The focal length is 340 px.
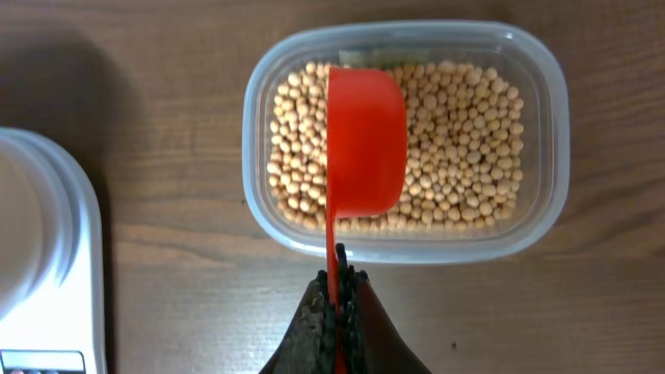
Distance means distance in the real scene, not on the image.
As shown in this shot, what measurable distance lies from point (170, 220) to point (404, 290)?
180 mm

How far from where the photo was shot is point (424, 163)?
19.8 centimetres

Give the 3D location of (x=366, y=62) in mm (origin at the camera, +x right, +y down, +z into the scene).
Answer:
(20, -67, 185)

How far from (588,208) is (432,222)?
0.123 metres

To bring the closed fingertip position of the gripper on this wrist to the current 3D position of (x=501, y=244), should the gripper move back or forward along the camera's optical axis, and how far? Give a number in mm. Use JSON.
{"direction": "forward", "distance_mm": 71}

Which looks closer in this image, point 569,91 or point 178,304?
point 569,91

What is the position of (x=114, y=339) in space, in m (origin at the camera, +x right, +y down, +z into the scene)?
(-0.165, 0.119, 0.257)

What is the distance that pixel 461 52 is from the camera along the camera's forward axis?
176 millimetres

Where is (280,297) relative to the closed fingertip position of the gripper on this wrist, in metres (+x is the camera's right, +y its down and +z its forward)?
(-0.036, 0.047, 0.150)

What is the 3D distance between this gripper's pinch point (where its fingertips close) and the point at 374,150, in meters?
0.049

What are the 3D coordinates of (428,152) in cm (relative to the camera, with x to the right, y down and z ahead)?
(5.7, -1.9, 19.5)

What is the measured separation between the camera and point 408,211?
0.192 meters

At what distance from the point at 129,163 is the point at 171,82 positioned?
0.070 meters

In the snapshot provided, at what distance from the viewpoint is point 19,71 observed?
0.884ft

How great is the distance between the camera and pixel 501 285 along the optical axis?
23.0cm

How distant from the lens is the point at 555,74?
159mm

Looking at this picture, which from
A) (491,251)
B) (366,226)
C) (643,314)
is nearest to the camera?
(491,251)

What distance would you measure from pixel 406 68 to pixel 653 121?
0.178m

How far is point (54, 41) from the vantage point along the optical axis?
0.874 feet

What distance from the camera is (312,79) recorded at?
0.187 m

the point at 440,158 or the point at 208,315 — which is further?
the point at 208,315

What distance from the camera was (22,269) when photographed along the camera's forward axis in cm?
19.9

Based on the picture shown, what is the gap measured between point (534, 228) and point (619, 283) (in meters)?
0.121

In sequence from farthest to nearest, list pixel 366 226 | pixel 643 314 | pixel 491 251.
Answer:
1. pixel 643 314
2. pixel 366 226
3. pixel 491 251

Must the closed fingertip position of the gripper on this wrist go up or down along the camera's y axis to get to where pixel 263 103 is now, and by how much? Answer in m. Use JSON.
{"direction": "up", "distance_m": 0.078}

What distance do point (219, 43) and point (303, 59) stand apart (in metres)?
0.108

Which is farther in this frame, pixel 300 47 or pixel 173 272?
pixel 173 272
